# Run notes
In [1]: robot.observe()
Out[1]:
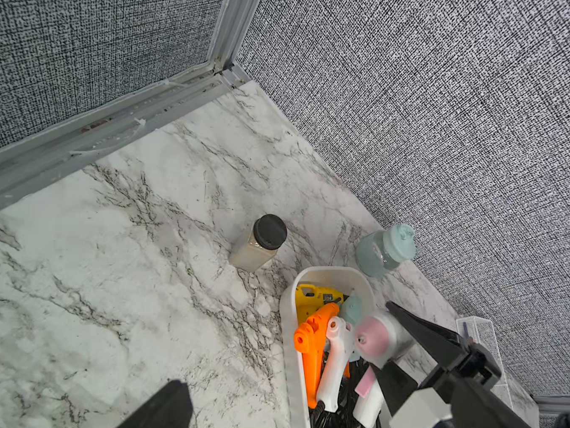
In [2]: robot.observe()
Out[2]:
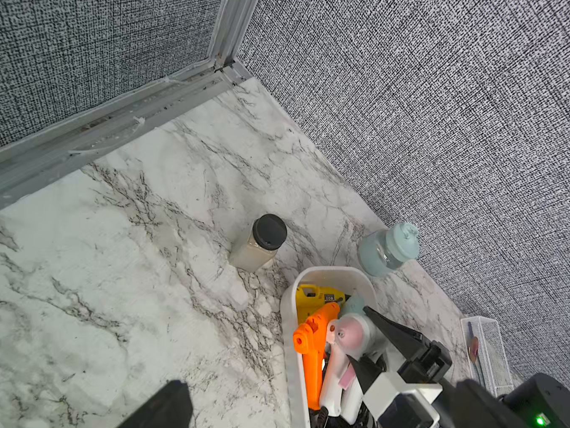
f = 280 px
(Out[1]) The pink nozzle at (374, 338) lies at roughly 240 mm from the camera.
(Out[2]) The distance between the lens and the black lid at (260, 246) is 360 mm.
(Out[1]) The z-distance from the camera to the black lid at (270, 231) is 367 mm.
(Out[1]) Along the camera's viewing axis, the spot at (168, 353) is 351 mm out.
